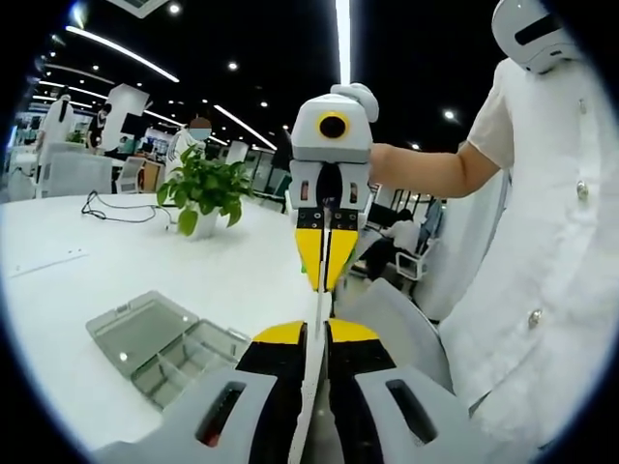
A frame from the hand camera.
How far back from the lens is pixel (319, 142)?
roughly 17.5 cm
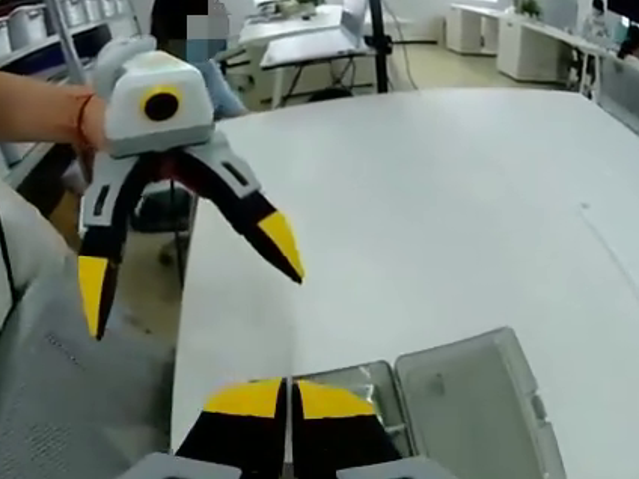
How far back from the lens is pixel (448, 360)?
roughly 23.1 cm
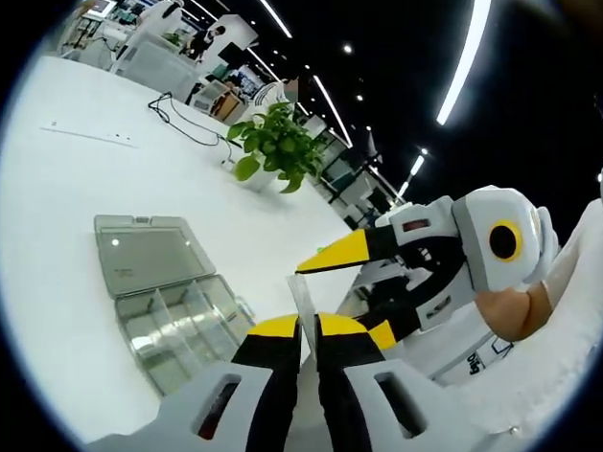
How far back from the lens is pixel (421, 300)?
roughly 11.9 cm
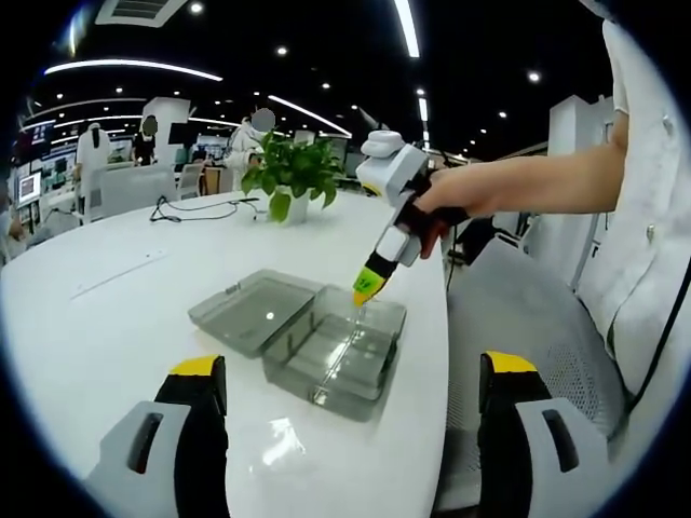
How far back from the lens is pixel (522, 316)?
roughly 22.3 cm
